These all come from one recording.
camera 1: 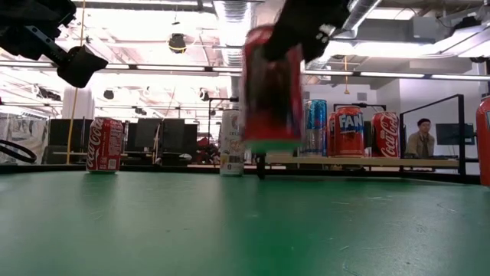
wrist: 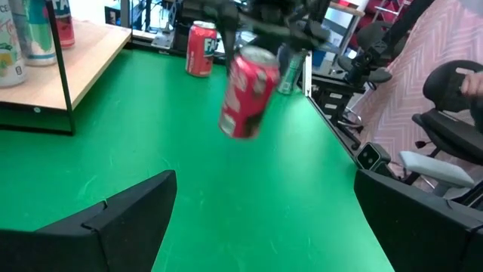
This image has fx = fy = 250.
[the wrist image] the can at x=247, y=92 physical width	60 mm
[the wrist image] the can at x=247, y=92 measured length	132 mm
